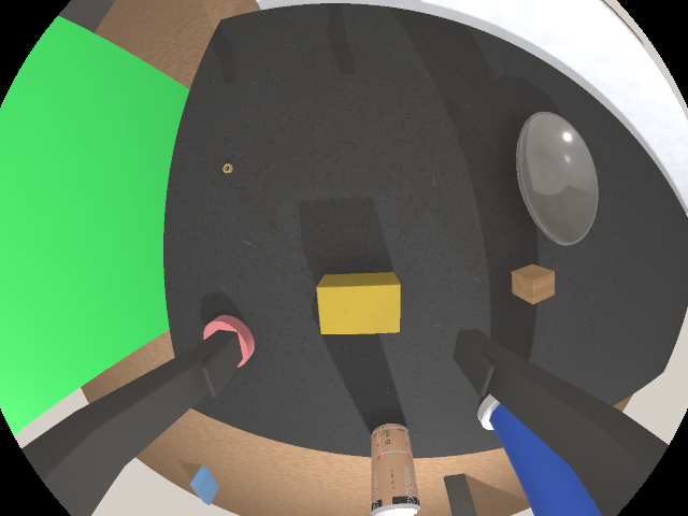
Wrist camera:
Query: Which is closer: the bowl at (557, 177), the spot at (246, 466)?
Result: bowl at (557, 177)
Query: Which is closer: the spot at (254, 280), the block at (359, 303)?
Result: block at (359, 303)
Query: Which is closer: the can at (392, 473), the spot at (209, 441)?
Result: can at (392, 473)
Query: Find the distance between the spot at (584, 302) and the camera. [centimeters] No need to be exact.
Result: 21
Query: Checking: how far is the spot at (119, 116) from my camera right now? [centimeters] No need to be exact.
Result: 25
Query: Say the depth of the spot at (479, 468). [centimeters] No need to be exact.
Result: 119
